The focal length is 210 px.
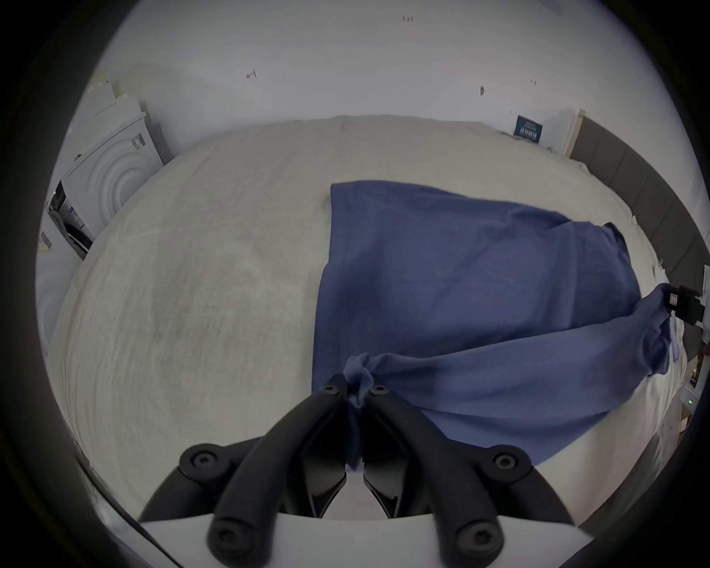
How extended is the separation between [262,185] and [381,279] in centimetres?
26.6

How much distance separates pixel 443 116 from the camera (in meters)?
0.667

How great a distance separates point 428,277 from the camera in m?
0.182

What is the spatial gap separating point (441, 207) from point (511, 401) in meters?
0.218

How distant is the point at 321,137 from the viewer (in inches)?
17.34

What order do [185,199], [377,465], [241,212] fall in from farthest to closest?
[185,199] > [241,212] > [377,465]

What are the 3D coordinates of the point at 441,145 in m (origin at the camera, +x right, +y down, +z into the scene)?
(0.201, -0.328, 0.397)

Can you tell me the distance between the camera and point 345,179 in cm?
29.2

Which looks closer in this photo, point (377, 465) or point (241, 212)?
point (377, 465)

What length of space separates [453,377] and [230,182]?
452 mm

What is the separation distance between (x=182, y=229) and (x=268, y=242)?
19.2 centimetres

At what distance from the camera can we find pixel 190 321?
17.3cm

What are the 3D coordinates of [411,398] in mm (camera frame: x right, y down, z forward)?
(40, 82, 133)

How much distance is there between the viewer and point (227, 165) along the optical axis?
15.32 inches

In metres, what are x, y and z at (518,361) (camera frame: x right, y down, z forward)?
(0.127, 0.060, 0.124)

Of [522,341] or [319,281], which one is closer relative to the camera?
[522,341]

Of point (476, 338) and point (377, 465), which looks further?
point (476, 338)

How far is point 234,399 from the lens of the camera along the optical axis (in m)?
0.135

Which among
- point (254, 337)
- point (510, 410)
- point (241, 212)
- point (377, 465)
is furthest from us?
point (241, 212)

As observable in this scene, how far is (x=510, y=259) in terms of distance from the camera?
7.55 inches

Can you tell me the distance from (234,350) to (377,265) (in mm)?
150

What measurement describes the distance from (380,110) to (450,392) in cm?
98.1

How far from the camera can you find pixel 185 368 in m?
0.146
